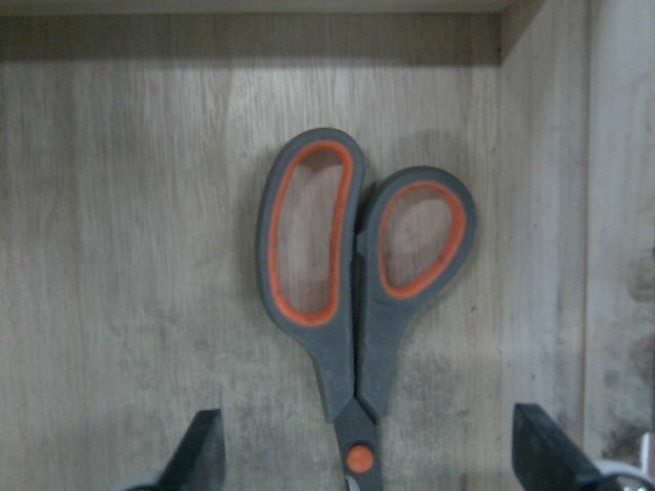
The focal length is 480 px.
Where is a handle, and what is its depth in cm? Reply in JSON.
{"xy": [323, 331], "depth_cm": 16.6}
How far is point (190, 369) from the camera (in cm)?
17.2
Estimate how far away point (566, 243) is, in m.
0.157
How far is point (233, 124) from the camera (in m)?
0.165
